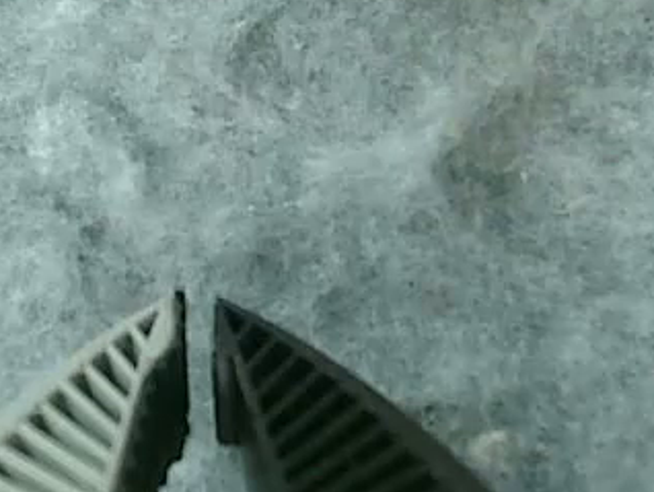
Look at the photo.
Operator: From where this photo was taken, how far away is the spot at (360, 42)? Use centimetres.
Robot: 17.7 cm
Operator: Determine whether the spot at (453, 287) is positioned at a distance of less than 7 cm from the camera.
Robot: No
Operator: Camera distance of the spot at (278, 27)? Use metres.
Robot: 0.177 m
